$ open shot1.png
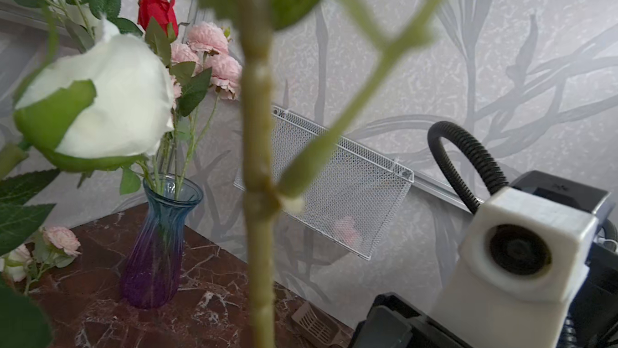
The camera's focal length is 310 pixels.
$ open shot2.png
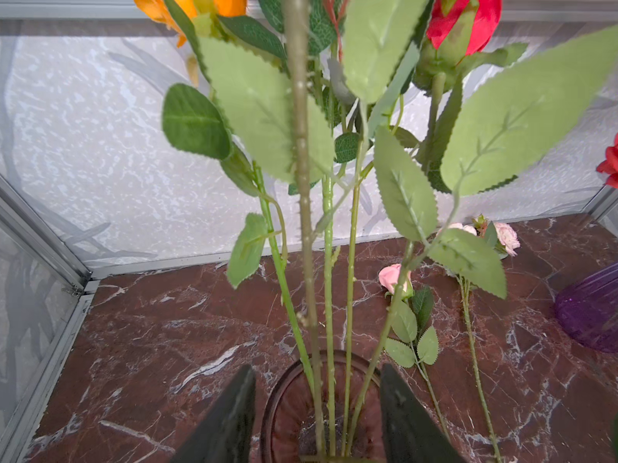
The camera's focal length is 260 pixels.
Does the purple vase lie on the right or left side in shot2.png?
right

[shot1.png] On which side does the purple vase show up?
left

